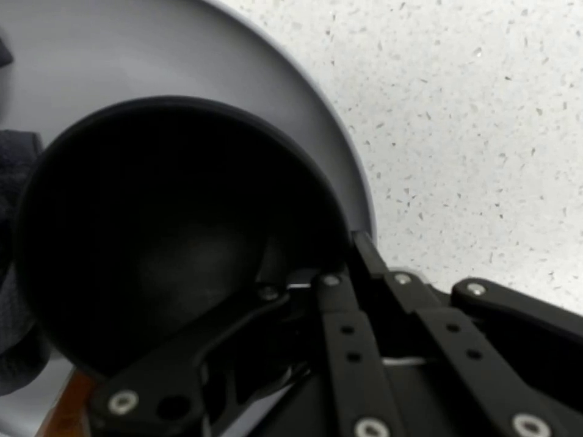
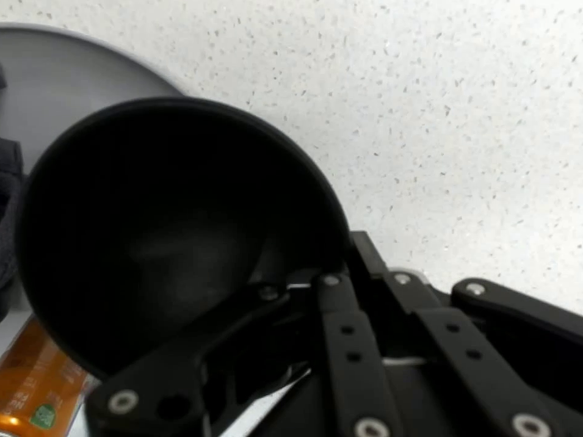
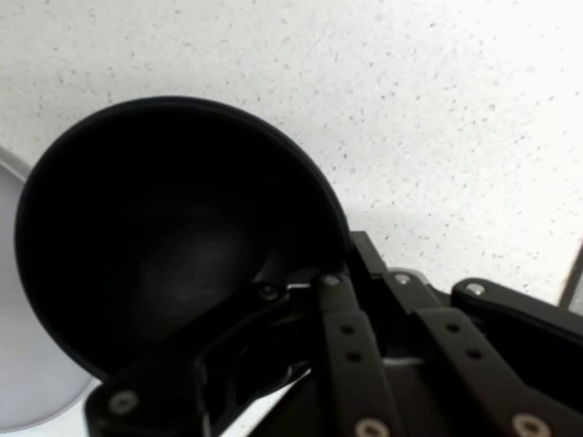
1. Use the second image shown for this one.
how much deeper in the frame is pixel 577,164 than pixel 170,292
about 8cm
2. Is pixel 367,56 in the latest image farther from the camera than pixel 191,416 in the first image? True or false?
true
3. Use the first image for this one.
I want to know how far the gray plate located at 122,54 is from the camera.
about 19cm
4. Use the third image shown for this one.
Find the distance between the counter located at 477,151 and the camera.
about 27cm
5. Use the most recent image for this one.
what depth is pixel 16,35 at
about 24cm
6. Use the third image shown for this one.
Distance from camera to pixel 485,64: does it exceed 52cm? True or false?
false
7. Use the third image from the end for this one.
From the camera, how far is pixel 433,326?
about 10cm
